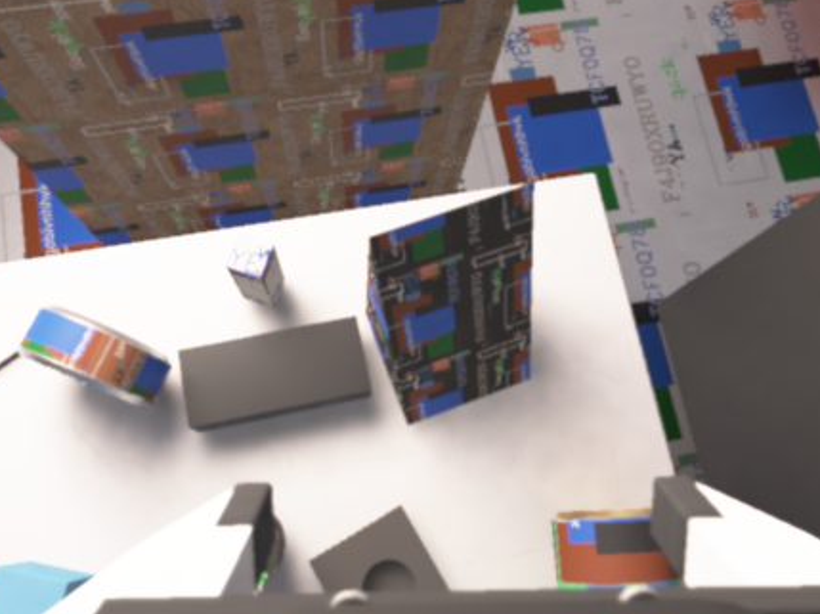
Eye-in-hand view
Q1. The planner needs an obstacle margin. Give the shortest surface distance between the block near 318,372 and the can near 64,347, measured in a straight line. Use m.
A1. 0.004 meters

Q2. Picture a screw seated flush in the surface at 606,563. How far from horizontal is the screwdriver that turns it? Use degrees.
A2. 64°

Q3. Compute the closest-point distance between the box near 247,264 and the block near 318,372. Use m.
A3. 0.024 meters

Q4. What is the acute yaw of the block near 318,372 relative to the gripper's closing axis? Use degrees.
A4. 12°

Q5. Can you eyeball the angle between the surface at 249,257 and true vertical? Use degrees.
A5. 90°

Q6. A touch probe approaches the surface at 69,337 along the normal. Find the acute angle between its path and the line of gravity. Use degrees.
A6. 4°

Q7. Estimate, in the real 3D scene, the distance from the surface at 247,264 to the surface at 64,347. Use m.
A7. 0.113 meters

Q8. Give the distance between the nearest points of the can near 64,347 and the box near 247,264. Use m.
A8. 0.063 meters

